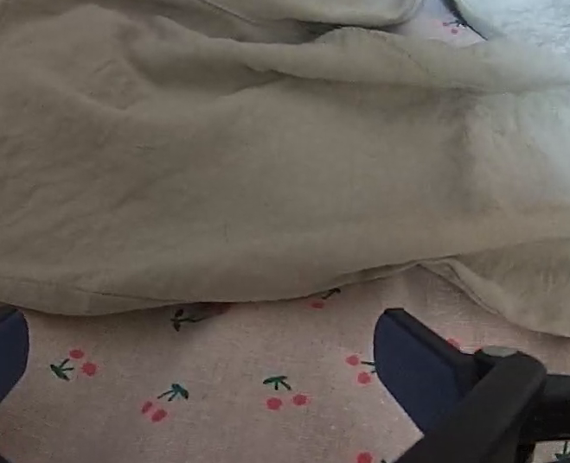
- Looking at this photo, what's the depth of the bed sheet located at (238, 395)?
- Estimated at 16.3 centimeters.
- Tell me if the point at (354, 447) is farther away than the point at (522, 259).
- no
- Estimate the true distance between the bed sheet located at (238, 395) and the point at (278, 371).
- 1.3 centimeters or so.
- What's the range from the camera to the point at (278, 371)?
- It's 17.0 centimeters away.
- I'd like the distance from the camera to the point at (91, 74).
- Roughly 22.6 centimeters from the viewpoint.
